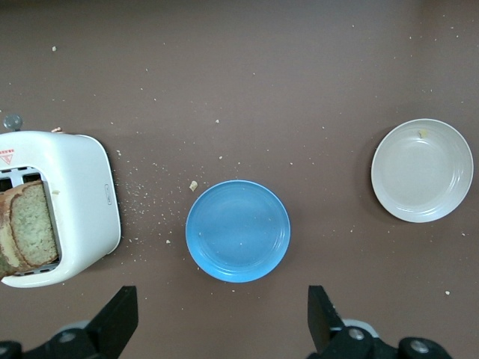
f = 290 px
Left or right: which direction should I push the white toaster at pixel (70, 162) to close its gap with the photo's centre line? right
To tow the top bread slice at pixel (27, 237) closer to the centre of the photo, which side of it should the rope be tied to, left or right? right
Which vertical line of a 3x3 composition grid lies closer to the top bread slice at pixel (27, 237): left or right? left
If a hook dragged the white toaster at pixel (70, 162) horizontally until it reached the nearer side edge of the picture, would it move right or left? left
